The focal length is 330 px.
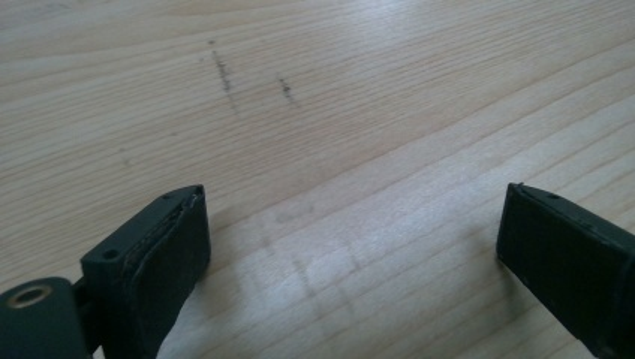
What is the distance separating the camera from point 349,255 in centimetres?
10.0

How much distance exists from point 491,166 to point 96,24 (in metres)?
0.174

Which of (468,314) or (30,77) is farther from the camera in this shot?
(30,77)

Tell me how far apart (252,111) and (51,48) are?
9.5 centimetres

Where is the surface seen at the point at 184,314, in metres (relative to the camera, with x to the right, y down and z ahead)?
(-0.039, 0.039, 0.094)

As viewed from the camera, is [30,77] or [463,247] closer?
[463,247]

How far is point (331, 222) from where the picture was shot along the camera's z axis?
105mm

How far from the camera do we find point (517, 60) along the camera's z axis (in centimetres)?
13.1

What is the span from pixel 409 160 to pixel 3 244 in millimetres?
136

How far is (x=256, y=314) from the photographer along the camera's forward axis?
93mm

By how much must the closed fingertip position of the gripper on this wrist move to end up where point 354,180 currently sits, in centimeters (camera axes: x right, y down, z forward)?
(0.3, -0.7, -0.3)

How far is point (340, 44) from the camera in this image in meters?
0.136

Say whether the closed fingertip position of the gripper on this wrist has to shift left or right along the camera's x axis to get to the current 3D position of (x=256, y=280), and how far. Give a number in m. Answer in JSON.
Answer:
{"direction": "left", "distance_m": 0.028}

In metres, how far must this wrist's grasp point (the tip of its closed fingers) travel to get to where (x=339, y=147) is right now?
0.019

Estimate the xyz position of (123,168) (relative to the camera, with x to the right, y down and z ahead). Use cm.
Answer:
(-6.9, -0.4, 11.4)

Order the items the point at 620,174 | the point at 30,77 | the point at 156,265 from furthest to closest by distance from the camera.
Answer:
the point at 30,77
the point at 620,174
the point at 156,265

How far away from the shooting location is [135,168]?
114mm

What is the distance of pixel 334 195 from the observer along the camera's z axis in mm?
108

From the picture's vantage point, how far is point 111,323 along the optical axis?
0.058 metres

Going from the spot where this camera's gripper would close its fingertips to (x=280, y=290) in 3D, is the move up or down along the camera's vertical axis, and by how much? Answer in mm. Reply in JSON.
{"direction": "down", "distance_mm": 26}

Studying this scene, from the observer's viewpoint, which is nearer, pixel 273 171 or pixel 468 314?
pixel 468 314

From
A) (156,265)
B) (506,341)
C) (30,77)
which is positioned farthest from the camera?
(30,77)

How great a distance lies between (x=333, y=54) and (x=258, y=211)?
73mm

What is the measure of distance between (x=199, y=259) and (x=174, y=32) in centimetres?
10.6

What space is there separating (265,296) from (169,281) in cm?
3.4

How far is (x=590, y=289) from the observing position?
6.3 cm

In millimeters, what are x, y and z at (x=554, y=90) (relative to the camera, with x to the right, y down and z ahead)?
(92, -35, 125)
